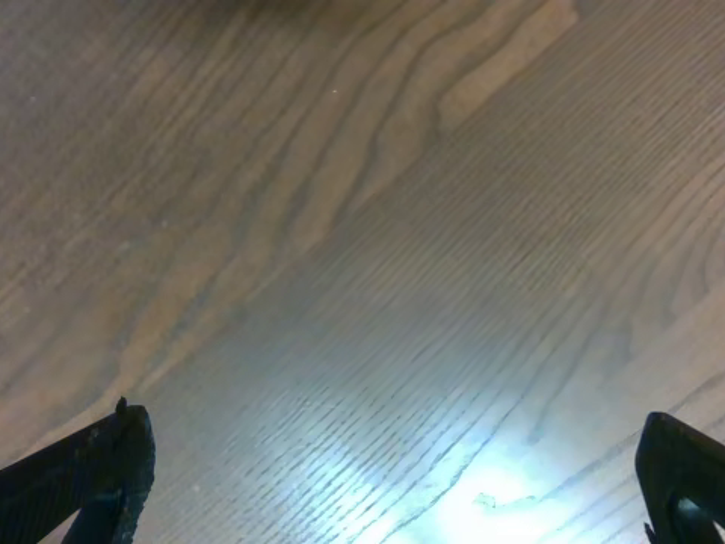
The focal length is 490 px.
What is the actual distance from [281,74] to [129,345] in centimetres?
17.0

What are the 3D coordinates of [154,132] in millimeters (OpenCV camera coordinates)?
(-110, -75, 267)

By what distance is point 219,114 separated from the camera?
26.7 centimetres

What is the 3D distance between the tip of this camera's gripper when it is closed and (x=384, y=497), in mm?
222

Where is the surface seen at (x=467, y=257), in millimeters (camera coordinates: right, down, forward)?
(61, -8, 278)

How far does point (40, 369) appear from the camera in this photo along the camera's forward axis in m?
0.28

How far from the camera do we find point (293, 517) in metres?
0.29

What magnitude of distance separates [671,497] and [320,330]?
0.703 ft

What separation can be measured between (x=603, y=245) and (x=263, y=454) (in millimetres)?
233

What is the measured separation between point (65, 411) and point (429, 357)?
20.6 centimetres

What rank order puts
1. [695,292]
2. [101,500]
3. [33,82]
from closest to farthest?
1. [101,500]
2. [33,82]
3. [695,292]

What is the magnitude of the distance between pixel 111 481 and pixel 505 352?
9.30 inches

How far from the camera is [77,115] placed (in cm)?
26.6

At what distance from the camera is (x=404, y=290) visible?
0.28m

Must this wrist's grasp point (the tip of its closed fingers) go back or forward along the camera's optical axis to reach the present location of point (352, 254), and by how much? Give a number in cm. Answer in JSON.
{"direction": "forward", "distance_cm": 18.2}

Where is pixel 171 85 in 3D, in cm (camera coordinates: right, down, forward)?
(-10.1, -9.9, 26.5)

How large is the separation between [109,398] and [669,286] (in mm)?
333

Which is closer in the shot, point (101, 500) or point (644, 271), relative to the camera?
point (101, 500)

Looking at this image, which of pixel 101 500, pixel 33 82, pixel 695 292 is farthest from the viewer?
pixel 695 292

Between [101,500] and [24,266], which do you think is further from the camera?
[24,266]

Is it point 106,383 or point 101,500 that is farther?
point 106,383

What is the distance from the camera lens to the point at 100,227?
0.27 meters

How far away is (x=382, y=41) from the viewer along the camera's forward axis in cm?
26.5

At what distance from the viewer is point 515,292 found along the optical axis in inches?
11.06

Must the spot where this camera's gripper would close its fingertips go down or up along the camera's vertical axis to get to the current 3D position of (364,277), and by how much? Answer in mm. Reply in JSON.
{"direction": "up", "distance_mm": 31}

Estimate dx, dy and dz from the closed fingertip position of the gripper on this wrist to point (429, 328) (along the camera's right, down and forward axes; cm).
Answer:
(3.3, -0.2, 18.7)

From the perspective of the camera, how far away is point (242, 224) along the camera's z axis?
27.4cm
